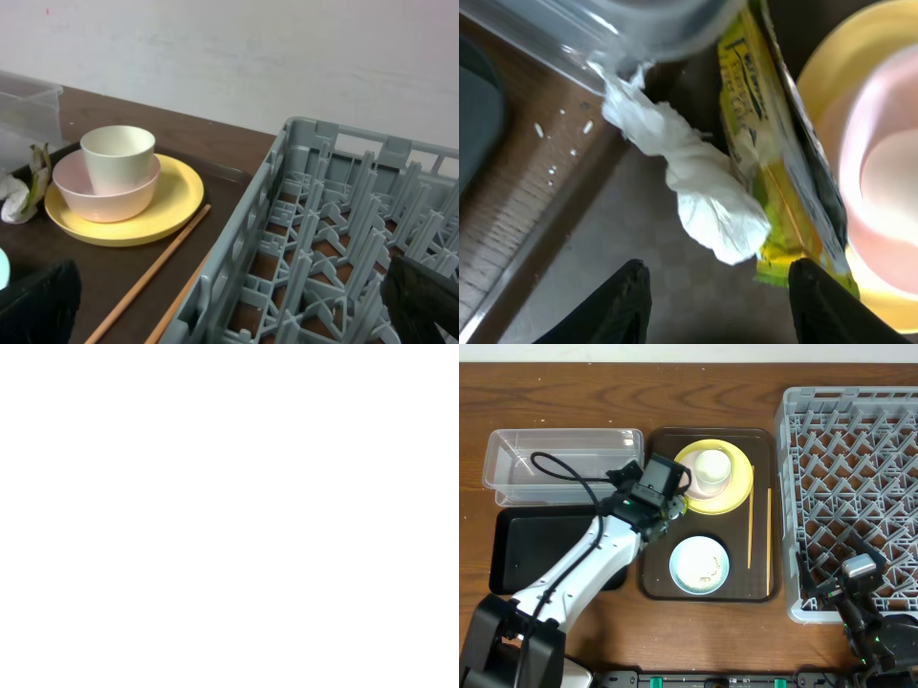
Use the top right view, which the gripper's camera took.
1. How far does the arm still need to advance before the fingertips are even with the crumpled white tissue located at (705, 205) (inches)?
Around 2.2 in
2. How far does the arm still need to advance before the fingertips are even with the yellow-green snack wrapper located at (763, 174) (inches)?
Around 2.5 in
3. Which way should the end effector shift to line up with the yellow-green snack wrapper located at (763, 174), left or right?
Right
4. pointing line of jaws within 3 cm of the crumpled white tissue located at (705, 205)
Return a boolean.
True
